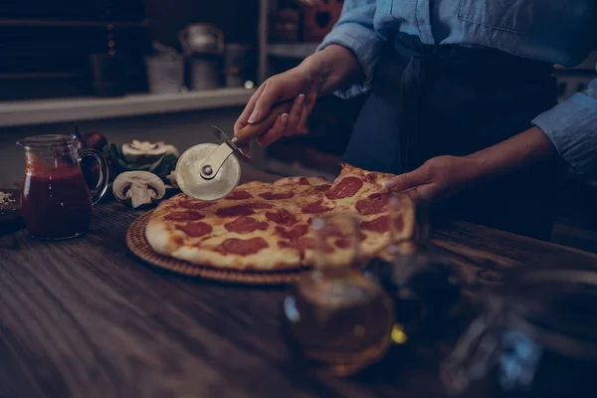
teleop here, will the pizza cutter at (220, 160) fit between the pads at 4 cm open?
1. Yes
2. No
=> 2
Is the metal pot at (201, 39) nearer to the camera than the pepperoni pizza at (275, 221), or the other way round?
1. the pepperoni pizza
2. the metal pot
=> 1
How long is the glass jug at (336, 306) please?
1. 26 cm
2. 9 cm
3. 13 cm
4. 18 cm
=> 3
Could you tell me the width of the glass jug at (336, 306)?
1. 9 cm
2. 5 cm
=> 1
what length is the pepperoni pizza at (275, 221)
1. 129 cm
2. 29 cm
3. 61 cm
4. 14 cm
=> 2
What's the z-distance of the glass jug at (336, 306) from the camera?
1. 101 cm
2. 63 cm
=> 2
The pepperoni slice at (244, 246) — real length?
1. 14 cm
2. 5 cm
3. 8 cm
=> 2
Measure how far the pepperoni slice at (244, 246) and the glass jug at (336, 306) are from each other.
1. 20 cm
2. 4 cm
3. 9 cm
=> 1
